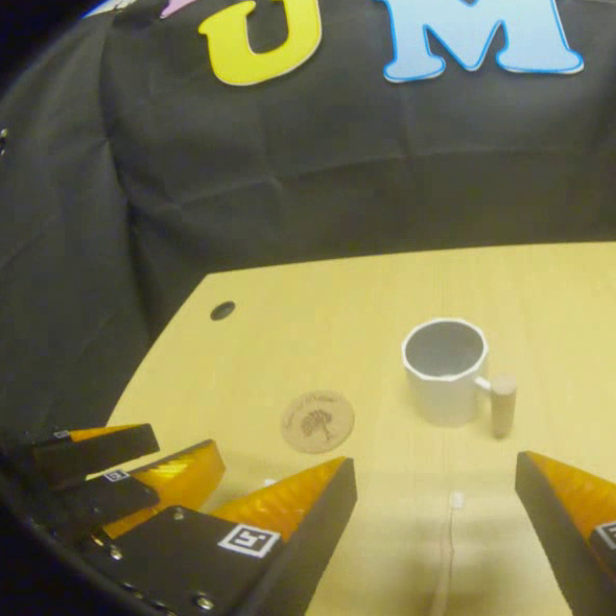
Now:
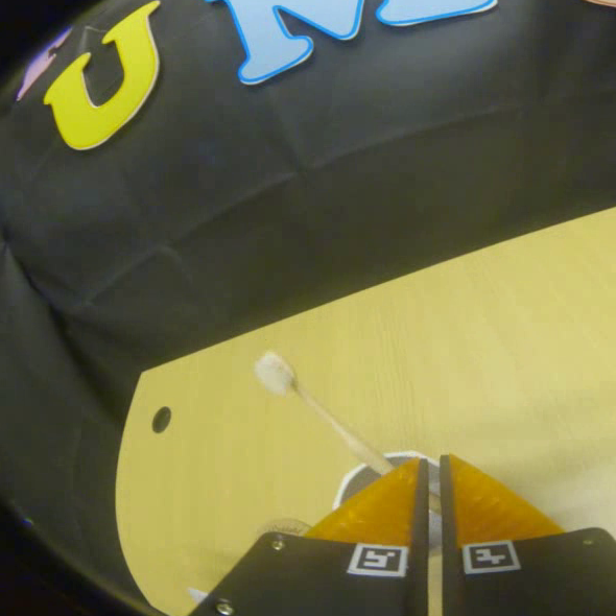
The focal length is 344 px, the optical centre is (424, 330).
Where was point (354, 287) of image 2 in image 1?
[414, 251]
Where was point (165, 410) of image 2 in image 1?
[229, 304]
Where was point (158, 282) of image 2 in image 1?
[255, 206]
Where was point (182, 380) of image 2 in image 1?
[250, 285]
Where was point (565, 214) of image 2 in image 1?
[588, 237]
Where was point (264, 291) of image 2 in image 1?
[343, 236]
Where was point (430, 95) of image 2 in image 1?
[516, 128]
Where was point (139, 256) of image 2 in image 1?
[247, 181]
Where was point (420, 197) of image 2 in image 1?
[485, 198]
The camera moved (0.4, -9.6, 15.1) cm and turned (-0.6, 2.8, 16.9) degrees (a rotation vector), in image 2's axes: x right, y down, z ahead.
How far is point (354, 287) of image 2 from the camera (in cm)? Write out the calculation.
In image 1: (414, 251)
Lens distortion: too large to triangulate
Depth by eye ≈ 54.2 cm
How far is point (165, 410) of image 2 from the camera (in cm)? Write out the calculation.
In image 1: (229, 304)
Lens distortion: too large to triangulate
Depth by eye ≈ 40.7 cm
